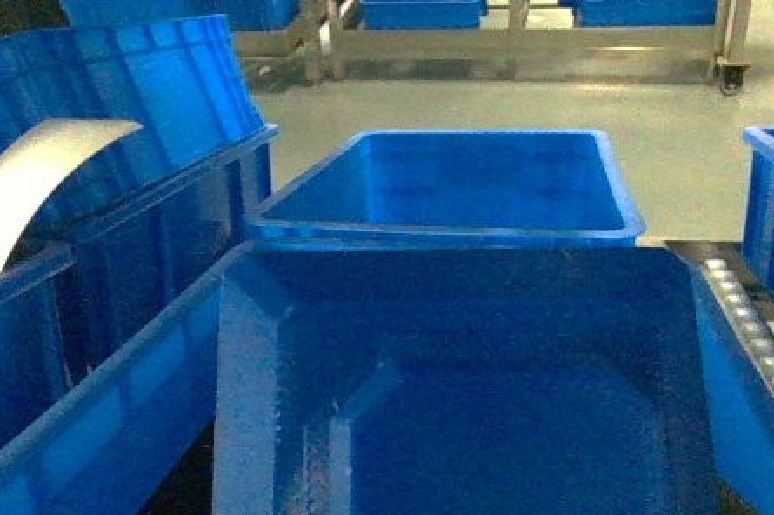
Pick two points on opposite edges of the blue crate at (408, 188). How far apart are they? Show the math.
Physical size ≈ 32.6 cm
Edges: (284, 188), (627, 188)
Size in the image = 627 − 284 = 343 px
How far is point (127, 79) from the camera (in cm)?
69.6
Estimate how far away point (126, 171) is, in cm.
65.9
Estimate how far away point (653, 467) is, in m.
0.06
